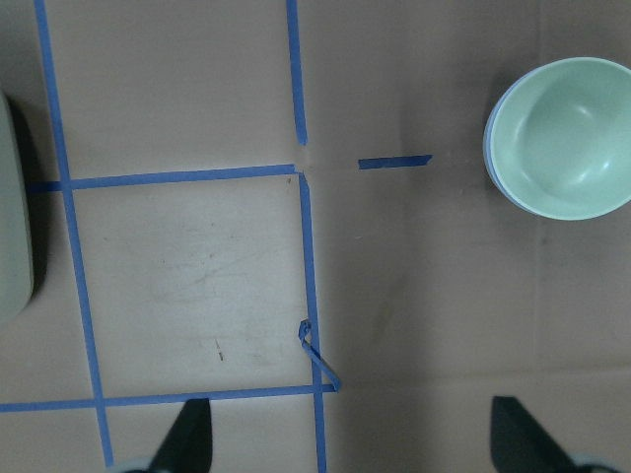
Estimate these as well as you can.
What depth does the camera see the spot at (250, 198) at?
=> 462 millimeters
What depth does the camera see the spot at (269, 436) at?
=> 507 millimeters
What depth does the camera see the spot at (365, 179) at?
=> 461 millimeters
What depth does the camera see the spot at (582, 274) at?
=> 480 millimeters
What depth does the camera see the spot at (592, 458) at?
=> 514 millimeters
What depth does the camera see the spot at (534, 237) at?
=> 474 millimeters
